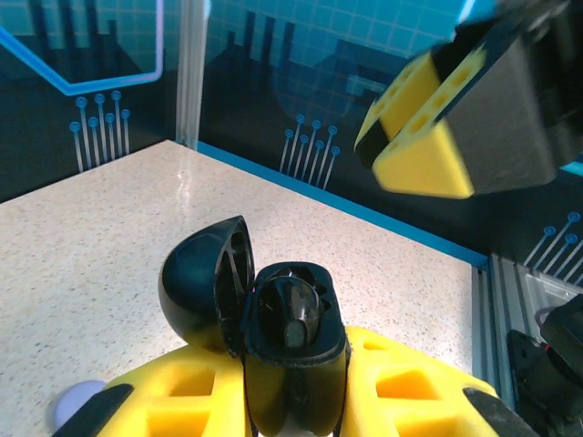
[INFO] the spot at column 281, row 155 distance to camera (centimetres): 81
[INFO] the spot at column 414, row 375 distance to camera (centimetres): 7
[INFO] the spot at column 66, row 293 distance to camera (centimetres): 42
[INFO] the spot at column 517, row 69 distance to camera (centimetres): 13
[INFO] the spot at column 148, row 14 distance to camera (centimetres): 65
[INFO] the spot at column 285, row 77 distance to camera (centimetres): 72
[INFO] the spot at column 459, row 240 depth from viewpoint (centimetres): 72
